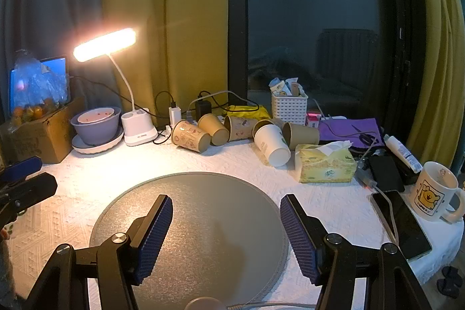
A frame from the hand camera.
(1) If a person carried the desk lamp to the woven white cloth at (90, 181), would they be moving it farther from the camera or closer to the camera?
Solution: closer
(2) Robot gripper fingers open to 0.02 meters: is the white paper cup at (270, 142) too wide to fit between them? True or false?
Solution: true
(3) In the wrist camera image, does the white paper cup need to be moved right or left to be at the desk lamp?
Solution: left
(4) From the camera's view, to reach the woven white cloth at (90, 181), which way must the white basket at (289, 108) travel horizontally?
Solution: left
(5) can you tell me if the desk lamp is down or up from the woven white cloth at (90, 181) in the picture?
Solution: up
(6) Compared to the white basket at (289, 108), which way vertically is the woven white cloth at (90, 181) in the image, down or up?
Solution: down
